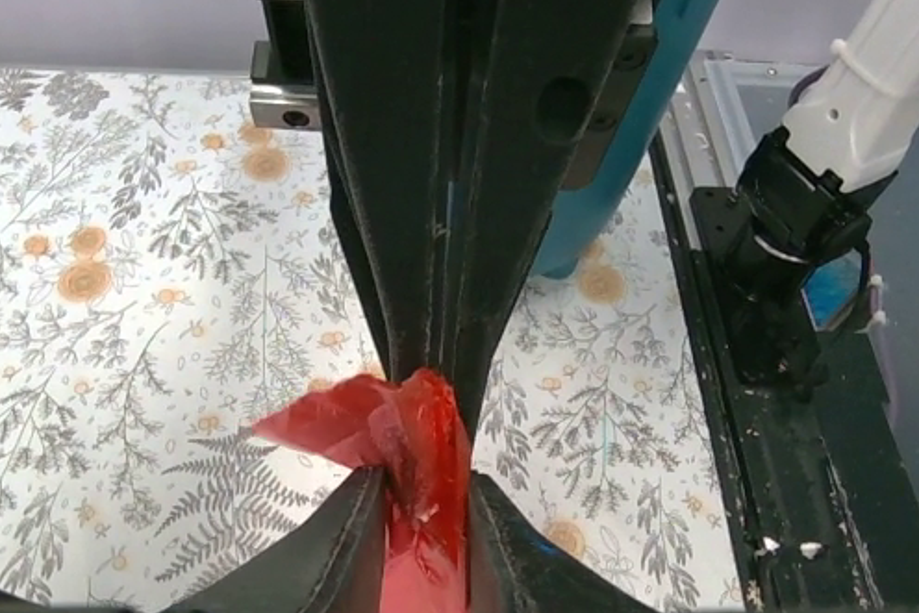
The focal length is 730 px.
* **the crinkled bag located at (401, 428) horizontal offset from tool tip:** 4 millimeters to the left
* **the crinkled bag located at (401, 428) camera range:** 130 millimeters
